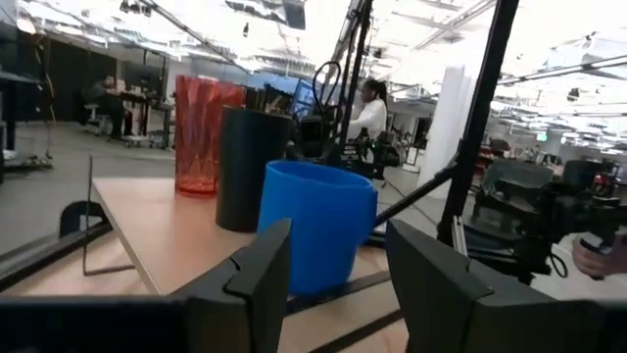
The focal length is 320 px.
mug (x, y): column 315, row 226
